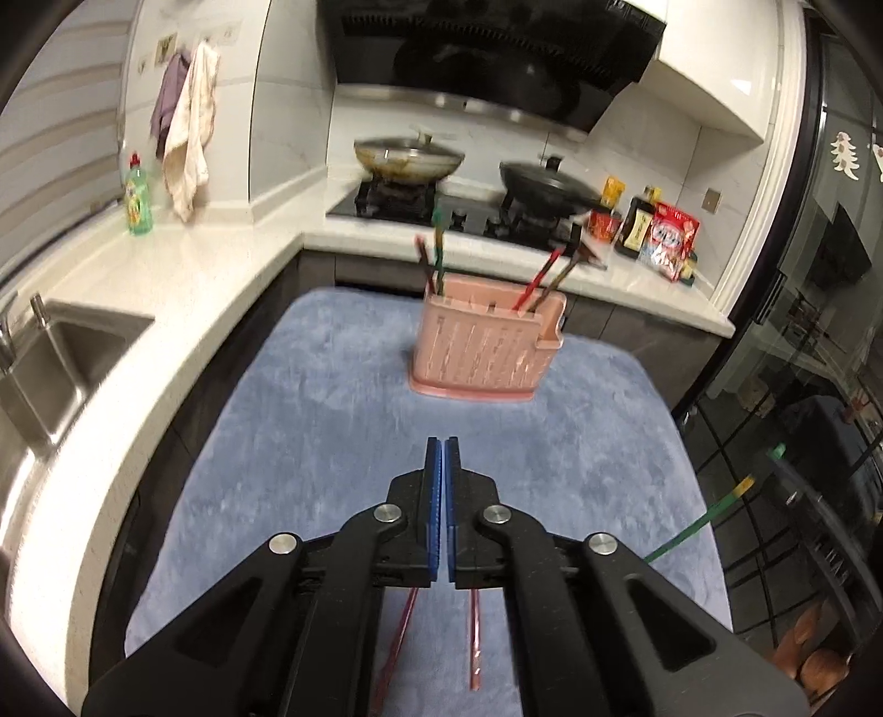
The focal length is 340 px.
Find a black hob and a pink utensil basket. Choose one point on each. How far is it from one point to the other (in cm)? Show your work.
Black hob: pixel (409, 205), depth ≈ 88.8 cm
Pink utensil basket: pixel (476, 352), depth ≈ 41.3 cm
Gap in the image plane ≈ 44.5 cm
Depth gap = 88.8 - 41.3 = 47.5 cm
Total distance = √(gap in the image plane² + depth gap²) = √(44.5² + 47.5²) = 65.1 cm
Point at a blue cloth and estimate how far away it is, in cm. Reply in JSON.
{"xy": [308, 444], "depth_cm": 35.5}
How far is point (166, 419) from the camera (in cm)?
29.4
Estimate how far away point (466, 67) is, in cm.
75.8
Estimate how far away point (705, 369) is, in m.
0.976
